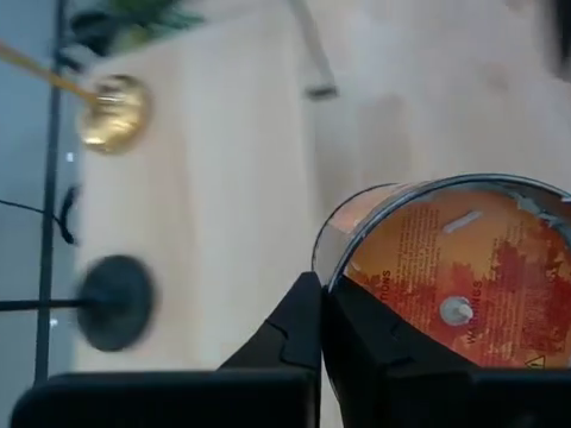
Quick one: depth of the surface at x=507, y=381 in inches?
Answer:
Relative to the camera, the surface at x=507, y=381 sits at a depth of 1.4 inches.
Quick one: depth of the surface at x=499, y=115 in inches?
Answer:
Relative to the camera, the surface at x=499, y=115 sits at a depth of 13.8 inches.
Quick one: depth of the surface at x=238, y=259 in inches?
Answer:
Relative to the camera, the surface at x=238, y=259 sits at a depth of 9.7 inches.
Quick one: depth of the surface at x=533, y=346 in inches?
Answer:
Relative to the camera, the surface at x=533, y=346 sits at a depth of 4.7 inches.
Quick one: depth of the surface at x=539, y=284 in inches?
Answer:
Relative to the camera, the surface at x=539, y=284 sits at a depth of 4.7 inches.
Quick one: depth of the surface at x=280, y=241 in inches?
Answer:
Relative to the camera, the surface at x=280, y=241 sits at a depth of 9.5 inches.
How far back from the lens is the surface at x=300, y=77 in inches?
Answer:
The surface at x=300, y=77 is at a depth of 10.3 inches.
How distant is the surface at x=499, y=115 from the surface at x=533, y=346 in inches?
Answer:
distance from the surface at x=533, y=346 to the surface at x=499, y=115 is roughly 11.4 inches
